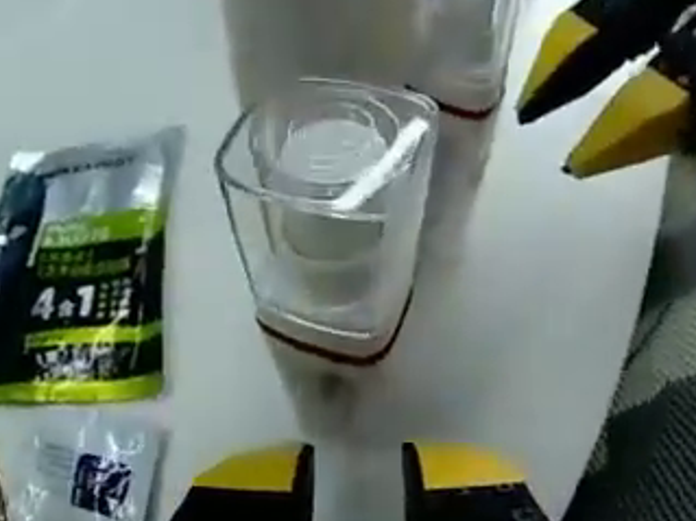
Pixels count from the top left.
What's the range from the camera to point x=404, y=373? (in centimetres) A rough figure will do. 17 cm.
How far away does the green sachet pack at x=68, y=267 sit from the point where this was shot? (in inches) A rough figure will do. 7 in.
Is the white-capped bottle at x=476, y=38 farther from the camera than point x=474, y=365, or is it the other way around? Point x=474, y=365.
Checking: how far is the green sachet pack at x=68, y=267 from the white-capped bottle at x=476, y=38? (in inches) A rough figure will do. 8 in.
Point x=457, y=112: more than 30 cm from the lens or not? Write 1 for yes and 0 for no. 0
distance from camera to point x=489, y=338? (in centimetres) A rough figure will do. 17 cm.
